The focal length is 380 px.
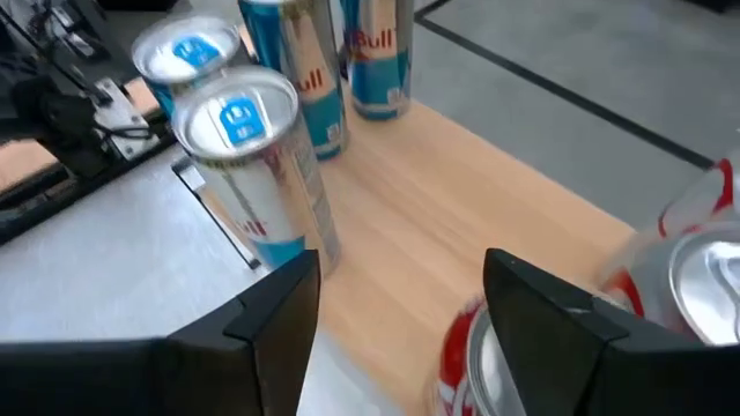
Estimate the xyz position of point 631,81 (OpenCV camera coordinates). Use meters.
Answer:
(1.222, -0.592, 1.726)

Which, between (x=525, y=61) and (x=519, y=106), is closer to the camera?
(x=519, y=106)

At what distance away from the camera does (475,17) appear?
209.1cm

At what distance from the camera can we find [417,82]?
181.8 cm

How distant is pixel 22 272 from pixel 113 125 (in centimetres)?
22.3

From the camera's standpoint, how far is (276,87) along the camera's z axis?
6.37 inches

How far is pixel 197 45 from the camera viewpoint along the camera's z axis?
18.3 centimetres

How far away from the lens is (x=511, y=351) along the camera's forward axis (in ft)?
0.29

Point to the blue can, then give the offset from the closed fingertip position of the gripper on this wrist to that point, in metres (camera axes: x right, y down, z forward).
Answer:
(250, 162), offset (-0.057, -0.037, 0.038)

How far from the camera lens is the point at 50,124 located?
1.365 ft

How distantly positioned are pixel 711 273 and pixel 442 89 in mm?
1780

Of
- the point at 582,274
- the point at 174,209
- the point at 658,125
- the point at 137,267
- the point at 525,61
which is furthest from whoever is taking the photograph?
the point at 525,61

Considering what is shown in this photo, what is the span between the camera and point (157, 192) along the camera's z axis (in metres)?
0.51

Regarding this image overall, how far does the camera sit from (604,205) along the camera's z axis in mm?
1384

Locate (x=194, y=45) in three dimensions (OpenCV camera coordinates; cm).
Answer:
(-8.6, -8.0, 18.3)

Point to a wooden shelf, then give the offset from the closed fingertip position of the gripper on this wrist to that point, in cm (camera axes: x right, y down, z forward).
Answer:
[464,198], offset (6.0, -2.6, 17.2)

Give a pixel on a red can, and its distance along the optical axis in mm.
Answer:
[694,266], 119 mm

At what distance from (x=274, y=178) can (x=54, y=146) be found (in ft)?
1.49

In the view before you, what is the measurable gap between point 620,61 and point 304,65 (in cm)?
210.8

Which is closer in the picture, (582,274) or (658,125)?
(582,274)
